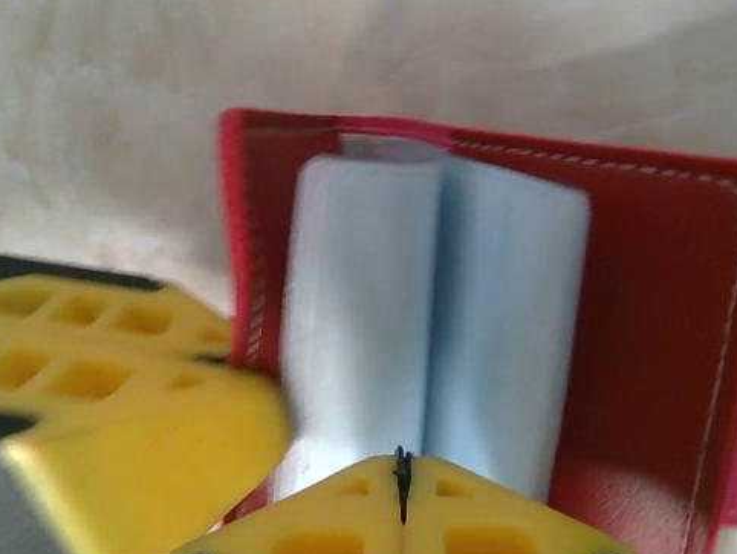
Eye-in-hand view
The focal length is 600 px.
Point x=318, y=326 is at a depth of 0.092 metres.
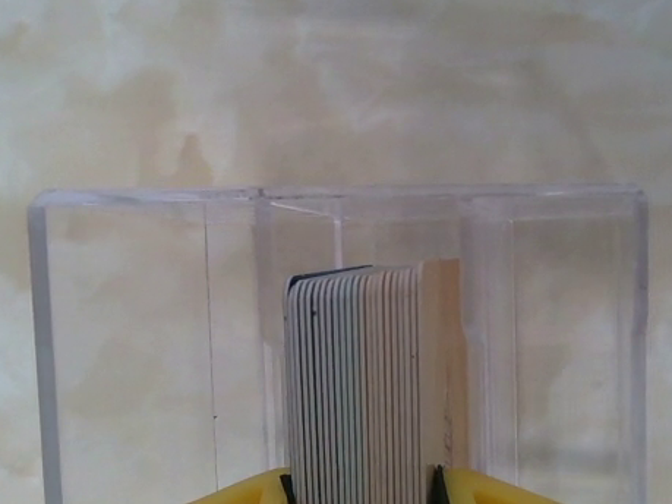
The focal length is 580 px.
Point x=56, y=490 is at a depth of 0.153 metres.
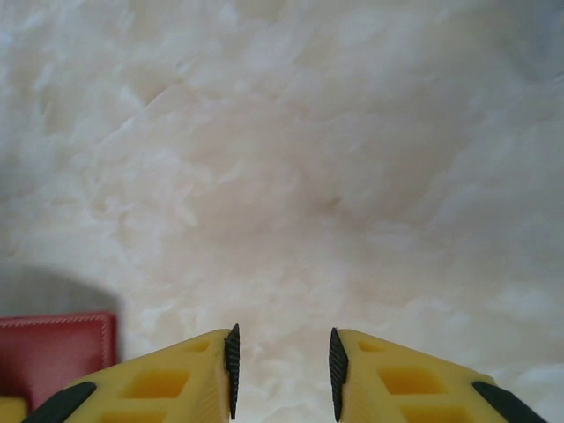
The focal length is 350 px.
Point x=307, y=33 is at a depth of 0.200 metres.
